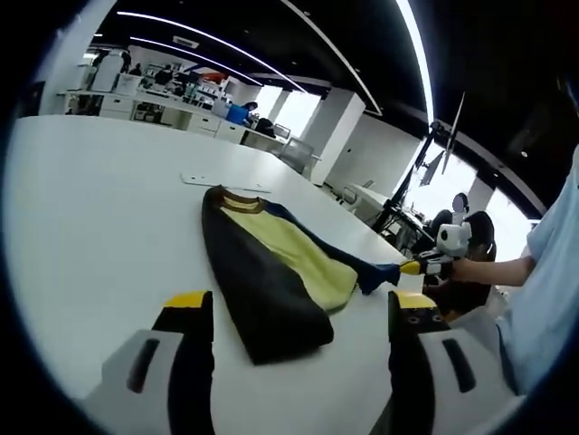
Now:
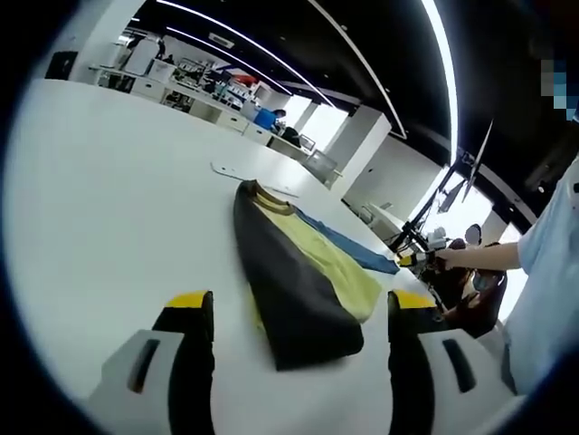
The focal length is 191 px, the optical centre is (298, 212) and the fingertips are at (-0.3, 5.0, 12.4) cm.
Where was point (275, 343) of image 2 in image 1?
[248, 340]
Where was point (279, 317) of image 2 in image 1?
[250, 315]
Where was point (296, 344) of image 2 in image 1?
[269, 340]
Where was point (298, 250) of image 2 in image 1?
[266, 248]
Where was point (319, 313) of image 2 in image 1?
[288, 307]
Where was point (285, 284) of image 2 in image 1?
[253, 282]
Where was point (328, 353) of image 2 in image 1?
[301, 346]
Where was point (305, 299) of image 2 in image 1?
[273, 295]
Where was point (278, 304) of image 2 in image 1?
[247, 302]
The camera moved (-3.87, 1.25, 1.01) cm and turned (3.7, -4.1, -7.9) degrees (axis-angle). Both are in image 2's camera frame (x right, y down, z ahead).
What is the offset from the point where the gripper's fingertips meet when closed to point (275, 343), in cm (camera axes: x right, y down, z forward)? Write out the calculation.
In image 1: (248, 340)
Lens distortion: too large to triangulate
Depth by eye ~ 14.6 cm
Right of the camera ~ -2.2 cm
Down from the camera ~ 12.2 cm
Offset = (right, down, depth) - fingertips = (-2.2, 12.2, 14.6) - (-0.3, 5.0, 12.4) = (-1.9, 7.2, 2.2) cm
Between the fingers? no
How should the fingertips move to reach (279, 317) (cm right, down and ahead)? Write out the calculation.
In image 1: (250, 315)
Lens distortion: too large to triangulate
Depth by eye ~ 16.5 cm
Right of the camera ~ -1.9 cm
Down from the camera ~ 10.2 cm
Offset = (right, down, depth) - fingertips = (-1.9, 10.2, 16.5) - (-0.3, 5.0, 12.4) = (-1.6, 5.2, 4.1) cm
Between the fingers? no
